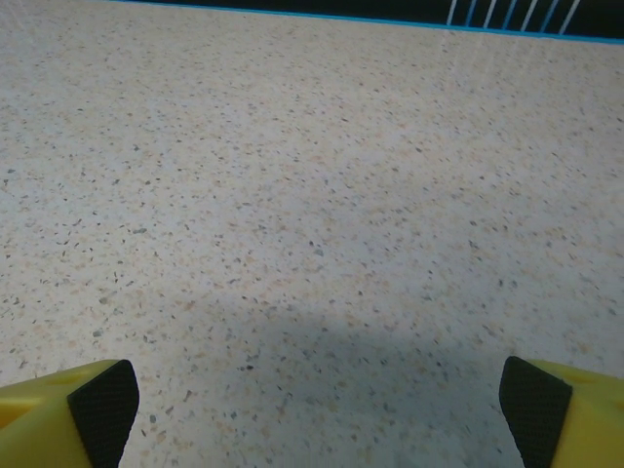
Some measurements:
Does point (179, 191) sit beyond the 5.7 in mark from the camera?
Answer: yes
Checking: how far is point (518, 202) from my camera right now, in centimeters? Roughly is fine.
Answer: about 23 cm
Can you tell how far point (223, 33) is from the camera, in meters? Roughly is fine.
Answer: about 0.36 m
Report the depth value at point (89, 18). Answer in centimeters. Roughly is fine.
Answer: about 38 cm
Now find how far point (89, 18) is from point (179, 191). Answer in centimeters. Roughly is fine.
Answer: about 28 cm
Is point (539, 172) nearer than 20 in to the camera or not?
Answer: yes
